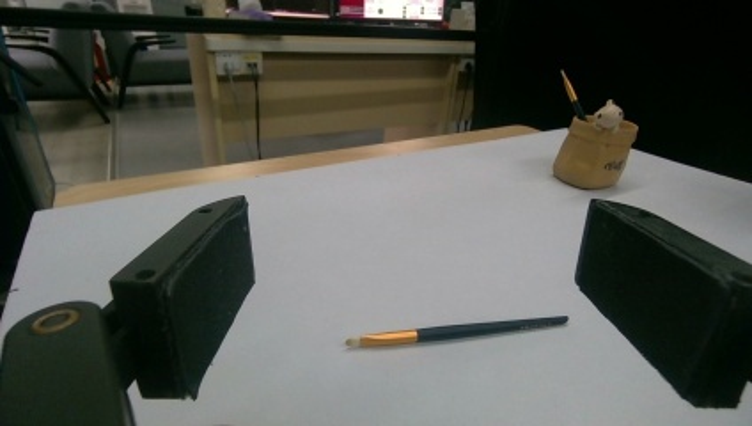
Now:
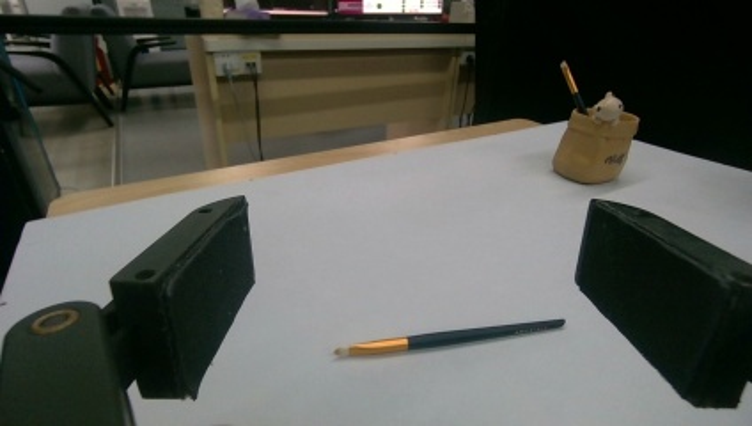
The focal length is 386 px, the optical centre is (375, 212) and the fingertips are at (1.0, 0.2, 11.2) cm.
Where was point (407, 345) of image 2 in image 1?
[416, 337]
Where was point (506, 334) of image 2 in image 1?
[512, 329]
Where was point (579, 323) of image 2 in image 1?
[581, 321]
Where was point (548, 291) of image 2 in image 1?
[550, 290]
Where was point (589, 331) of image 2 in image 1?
[591, 328]
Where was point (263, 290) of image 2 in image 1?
[265, 287]
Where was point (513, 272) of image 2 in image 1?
[516, 271]
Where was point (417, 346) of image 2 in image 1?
[427, 339]
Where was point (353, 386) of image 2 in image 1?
[364, 375]
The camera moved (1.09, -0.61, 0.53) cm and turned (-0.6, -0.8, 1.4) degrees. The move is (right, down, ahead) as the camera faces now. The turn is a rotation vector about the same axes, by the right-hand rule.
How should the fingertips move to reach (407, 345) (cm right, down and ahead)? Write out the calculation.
In image 1: (416, 337)
Lens distortion: small
Corrected for the turn = (416, 337) rotated by (0.6, 0.8, -1.4) degrees = (424, 332)
Disparity in x = 424 - 407 = 17 px
Pixels from centre = 424 - 375 = 49 px
Depth = (focal length * move right - pixels from centre * move ahead) / disparity = (386 * 1.09 - 49 * 0.53) / 17 = (420.74 - 25.97) / 17 = 394.77 / 17 = 23.2 cm
Right of the camera = (x - centre x) * depth / focal length = (407 - 375) * 23.2 / 386 = 1.9 cm
Down from the camera = (y - centre y) * depth / focal length = (345 - 212) * 23.2 / 386 = 8.0 cm
From the fingertips = (right, down, depth) - fingertips = (1.9, 8.0, 23.2) - (1.0, 0.2, 11.2) = (0.9, 7.8, 12.0) cm
Between the fingers? no
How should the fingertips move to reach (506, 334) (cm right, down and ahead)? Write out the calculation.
In image 1: (512, 329)
Lens distortion: small
Corrected for the turn = (512, 329) rotated by (0.6, 0.8, -1.4) degrees = (520, 322)
Disparity in x = 520 - 506 = 14 px
Pixels from centre = 520 - 375 = 145 px
Depth = (focal length * move right - pixels from centre * move ahead) / disparity = (386 * 1.09 - 145 * 0.53) / 14 = (420.74 - 76.85) / 14 = 343.89 / 14 = 24.6 cm
Right of the camera = (x - centre x) * depth / focal length = (506 - 375) * 24.6 / 386 = 8.3 cm
Down from the camera = (y - centre y) * depth / focal length = (334 - 212) * 24.6 / 386 = 7.8 cm
From the fingertips = (right, down, depth) - fingertips = (8.3, 7.8, 24.6) - (1.0, 0.2, 11.2) = (7.3, 7.6, 13.4) cm
Between the fingers? no
